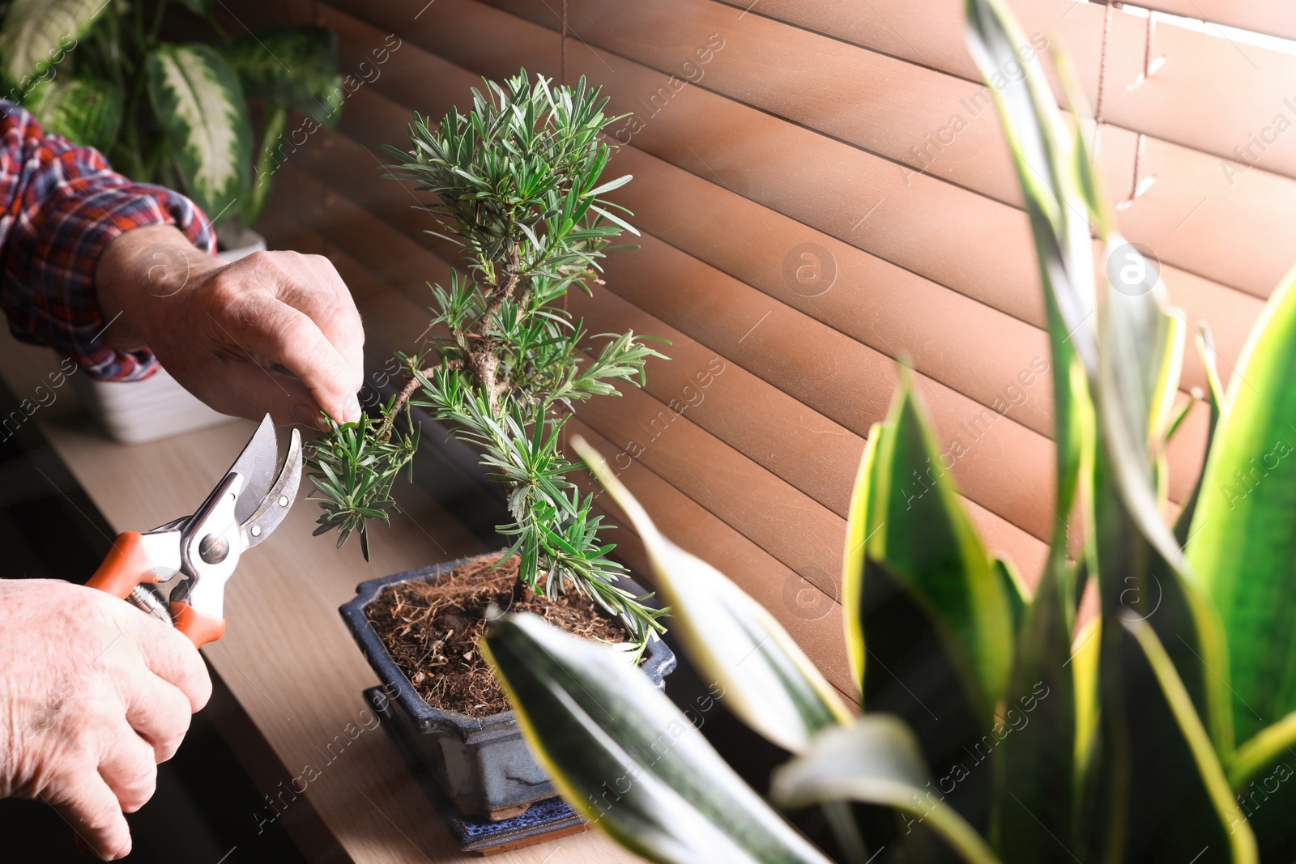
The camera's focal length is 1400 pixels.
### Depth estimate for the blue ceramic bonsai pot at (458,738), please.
0.697 meters

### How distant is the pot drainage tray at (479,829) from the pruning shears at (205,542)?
0.205 meters

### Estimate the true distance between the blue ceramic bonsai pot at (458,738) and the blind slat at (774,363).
0.254 meters

